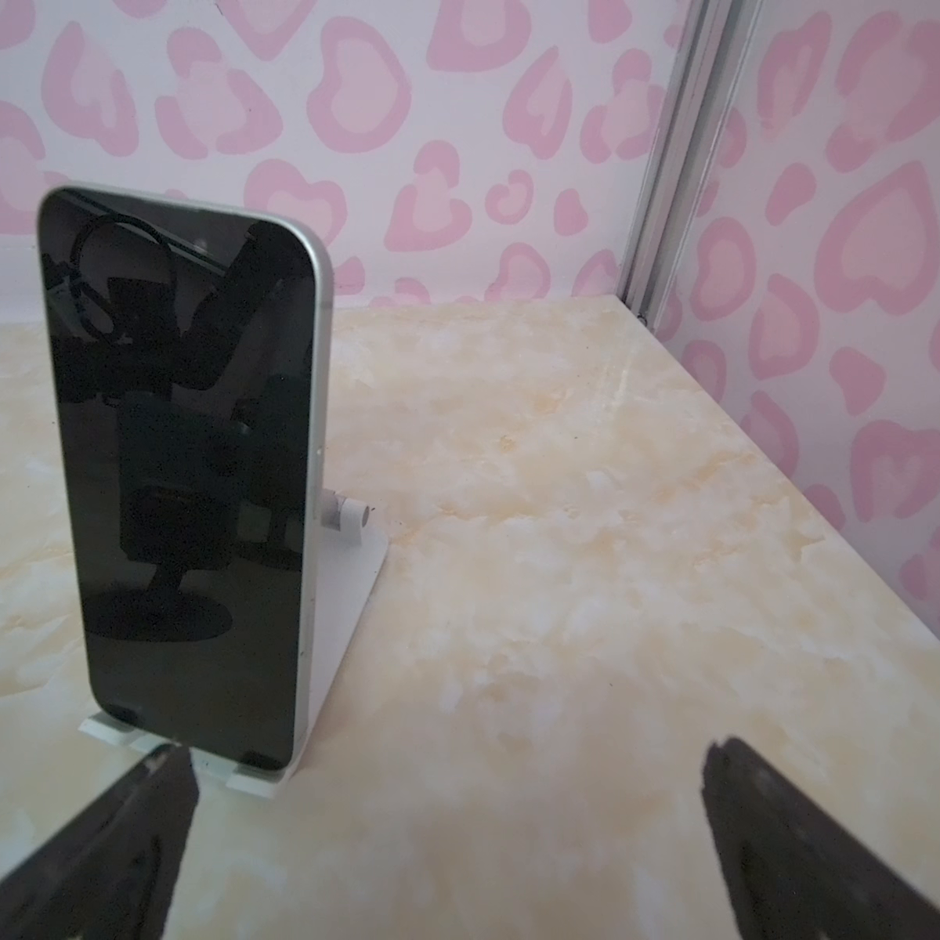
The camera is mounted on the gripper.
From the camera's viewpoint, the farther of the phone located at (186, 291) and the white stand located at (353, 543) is the white stand.
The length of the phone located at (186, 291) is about 145 millimeters.
